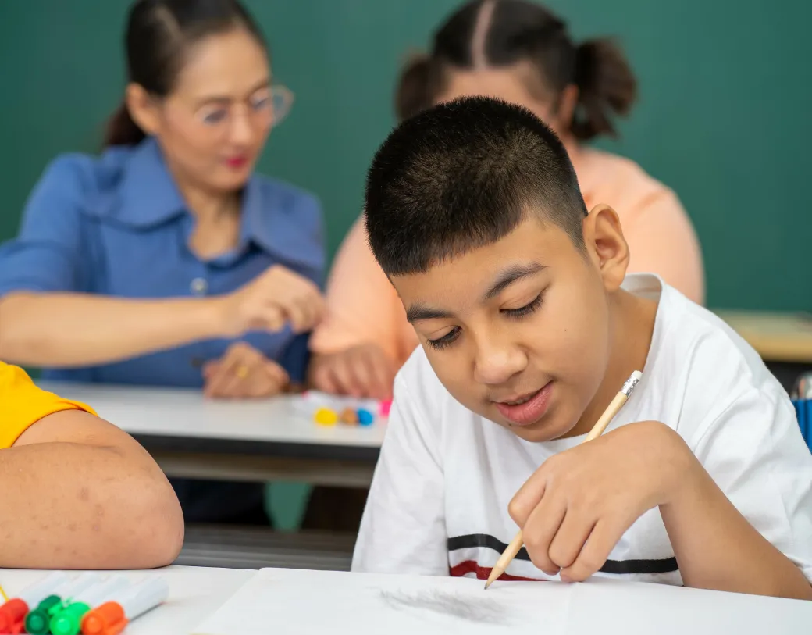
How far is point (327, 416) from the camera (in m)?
1.677
